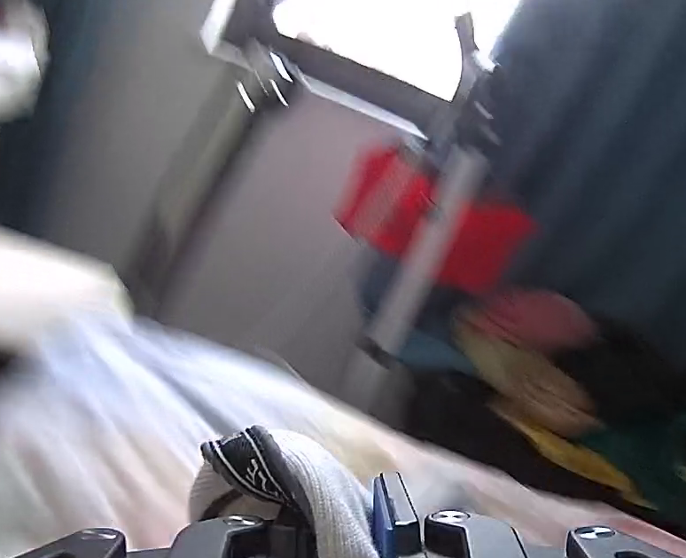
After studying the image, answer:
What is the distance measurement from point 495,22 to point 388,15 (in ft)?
1.041

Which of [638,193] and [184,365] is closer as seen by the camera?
[184,365]

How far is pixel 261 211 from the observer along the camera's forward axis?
1.851 metres

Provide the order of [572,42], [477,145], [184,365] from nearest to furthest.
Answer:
[184,365] < [477,145] < [572,42]

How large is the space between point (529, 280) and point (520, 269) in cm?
4.0

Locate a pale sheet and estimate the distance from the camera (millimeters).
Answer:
[57,421], 516 millimeters

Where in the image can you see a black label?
(252, 466)

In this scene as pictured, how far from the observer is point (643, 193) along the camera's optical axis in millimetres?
1610

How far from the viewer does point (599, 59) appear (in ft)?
5.053

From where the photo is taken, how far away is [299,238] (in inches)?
72.91

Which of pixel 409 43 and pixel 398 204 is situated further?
pixel 409 43

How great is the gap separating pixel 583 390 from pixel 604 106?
2.351 ft

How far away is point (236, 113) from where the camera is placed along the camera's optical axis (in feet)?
3.444

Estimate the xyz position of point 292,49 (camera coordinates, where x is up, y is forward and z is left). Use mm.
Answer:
(654, 1811, 144)

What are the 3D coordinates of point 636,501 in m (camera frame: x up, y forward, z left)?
(-0.429, 1.165, -0.580)

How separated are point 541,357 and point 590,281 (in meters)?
0.380

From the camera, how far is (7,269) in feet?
3.851

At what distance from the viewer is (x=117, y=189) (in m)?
1.898

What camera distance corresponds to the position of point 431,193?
1.284 meters
